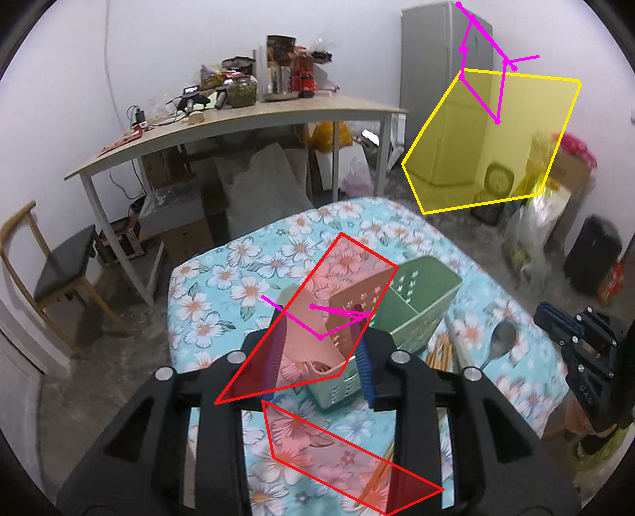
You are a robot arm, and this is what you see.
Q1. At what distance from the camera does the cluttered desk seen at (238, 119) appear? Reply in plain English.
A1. The camera is separated from the cluttered desk seen at (238, 119) by 60.6cm.

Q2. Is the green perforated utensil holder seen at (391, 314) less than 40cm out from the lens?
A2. Yes.

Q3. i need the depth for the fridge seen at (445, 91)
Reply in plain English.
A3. Judging by eye, the fridge seen at (445, 91) is 134.6cm from the camera.

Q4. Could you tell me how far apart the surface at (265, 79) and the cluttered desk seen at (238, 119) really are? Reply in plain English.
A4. Going straight from the surface at (265, 79) to the cluttered desk seen at (238, 119) covers 52.2cm.

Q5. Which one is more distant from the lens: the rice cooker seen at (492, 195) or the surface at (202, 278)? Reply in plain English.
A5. Checking the rice cooker seen at (492, 195) against the surface at (202, 278), the farther from the camera turns out to be the rice cooker seen at (492, 195).

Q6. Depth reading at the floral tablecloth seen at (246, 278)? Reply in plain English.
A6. The floral tablecloth seen at (246, 278) lies at roughly 42.3cm from the camera.

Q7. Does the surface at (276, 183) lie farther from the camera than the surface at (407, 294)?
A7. Yes.

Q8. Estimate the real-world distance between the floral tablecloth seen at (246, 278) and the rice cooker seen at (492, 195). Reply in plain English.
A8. The floral tablecloth seen at (246, 278) and the rice cooker seen at (492, 195) are 183.9cm apart.

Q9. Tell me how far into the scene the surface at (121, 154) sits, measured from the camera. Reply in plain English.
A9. The distance between the lens and the surface at (121, 154) is 53.3cm.

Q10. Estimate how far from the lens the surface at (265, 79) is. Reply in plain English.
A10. The depth at the surface at (265, 79) is 91.0cm.

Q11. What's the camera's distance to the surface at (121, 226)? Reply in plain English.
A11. Along the camera's viewing axis, the surface at (121, 226) is 115.7cm out.

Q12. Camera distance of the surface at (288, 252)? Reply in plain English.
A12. Looking through the camera, the surface at (288, 252) is about 46.9cm away.

